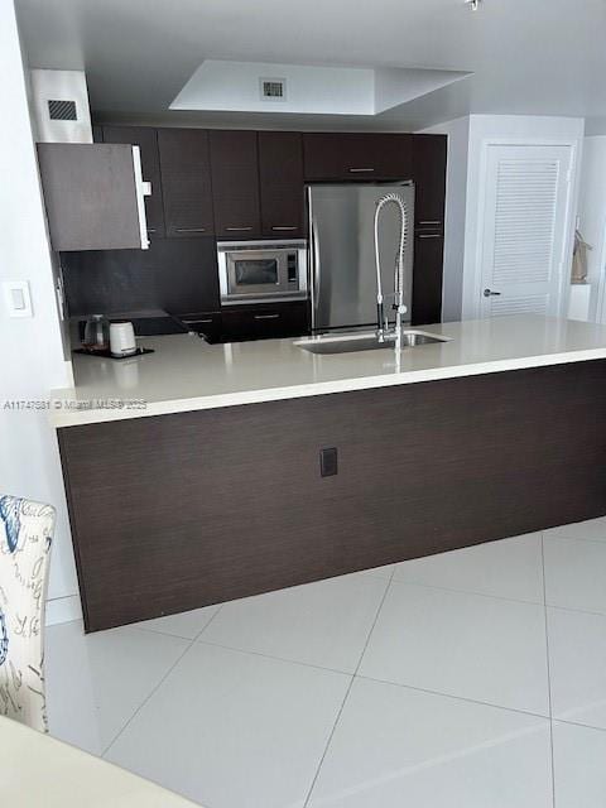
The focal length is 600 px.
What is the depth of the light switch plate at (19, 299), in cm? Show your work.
Edges: (17, 280), (17, 317)
Real size ≈ 12.1 cm
Size in the image = 317 - 280 = 37 px
Depth = focal length × real size / size in the image = 600 × 12.1 / 37 = 196.2 cm
